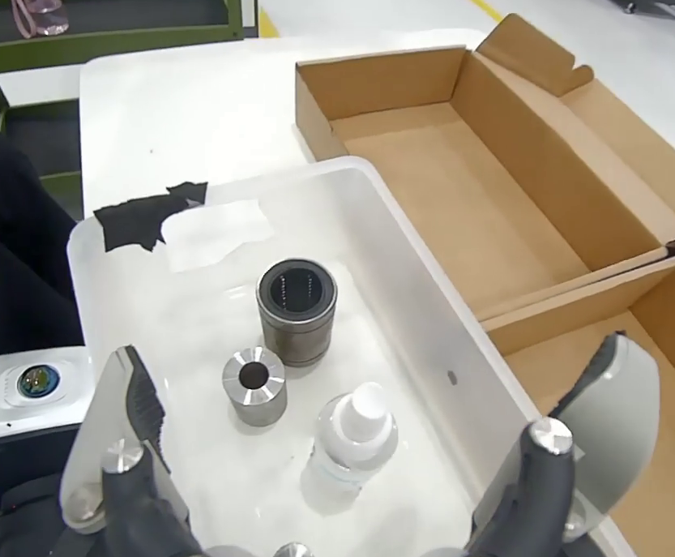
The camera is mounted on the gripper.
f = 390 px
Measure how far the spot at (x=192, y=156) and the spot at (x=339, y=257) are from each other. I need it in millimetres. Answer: 199 mm
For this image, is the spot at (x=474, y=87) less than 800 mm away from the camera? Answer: yes
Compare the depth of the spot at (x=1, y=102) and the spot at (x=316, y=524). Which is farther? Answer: the spot at (x=1, y=102)
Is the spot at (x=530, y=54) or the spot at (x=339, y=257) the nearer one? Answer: the spot at (x=339, y=257)
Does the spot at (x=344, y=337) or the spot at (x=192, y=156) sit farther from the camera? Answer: the spot at (x=192, y=156)
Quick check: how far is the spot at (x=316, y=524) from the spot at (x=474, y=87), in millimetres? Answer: 479 mm
